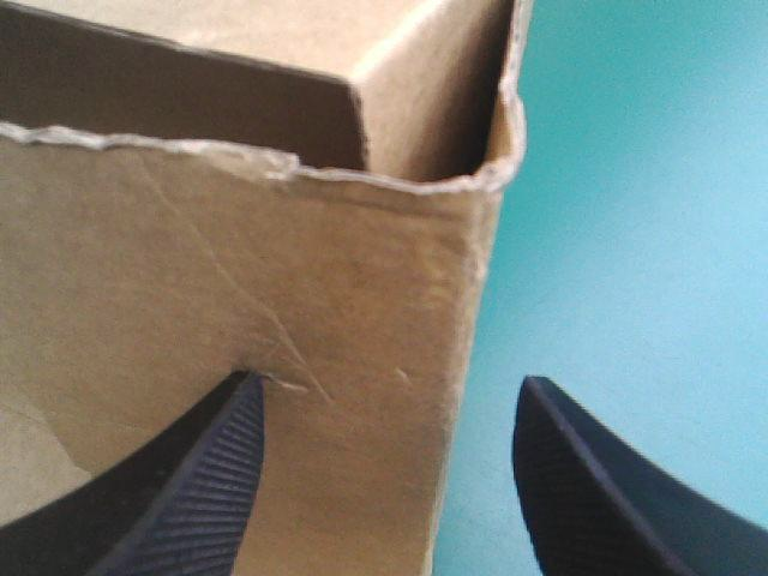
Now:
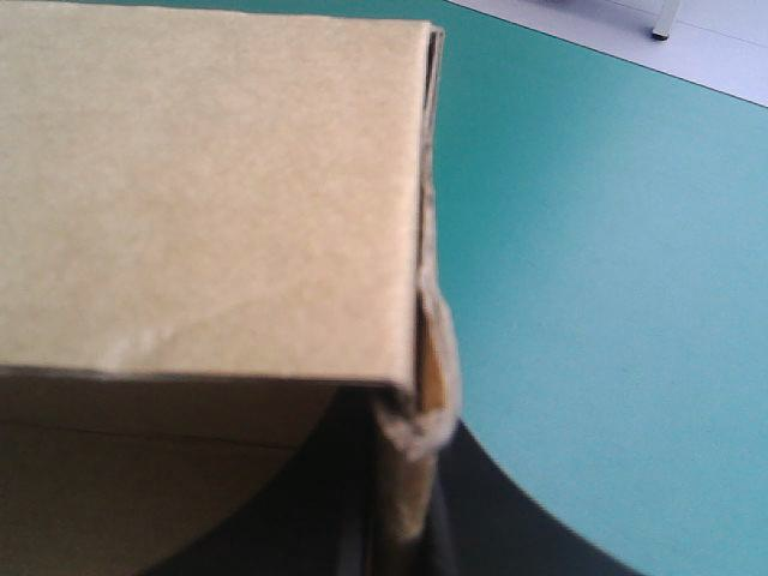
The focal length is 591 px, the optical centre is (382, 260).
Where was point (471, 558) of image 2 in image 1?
on the gripper
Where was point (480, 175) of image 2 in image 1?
[557, 76]
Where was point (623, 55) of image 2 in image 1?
out of view
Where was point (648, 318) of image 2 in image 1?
[701, 225]
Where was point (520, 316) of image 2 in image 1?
[570, 211]
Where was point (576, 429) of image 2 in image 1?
[603, 315]
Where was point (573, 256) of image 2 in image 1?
[636, 160]
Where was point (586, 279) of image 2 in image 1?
[645, 183]
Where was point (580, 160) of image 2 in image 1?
[665, 67]
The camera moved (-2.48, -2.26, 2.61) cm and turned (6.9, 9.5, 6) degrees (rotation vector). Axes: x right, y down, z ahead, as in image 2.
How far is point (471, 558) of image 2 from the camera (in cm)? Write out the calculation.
Match in image 1: it moves with the camera, so can't triangulate
Estimated depth ≈ 6.2 cm
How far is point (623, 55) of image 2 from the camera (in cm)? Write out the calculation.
Match in image 1: out of view, so can't triangulate
Estimated depth ≈ 45.2 cm
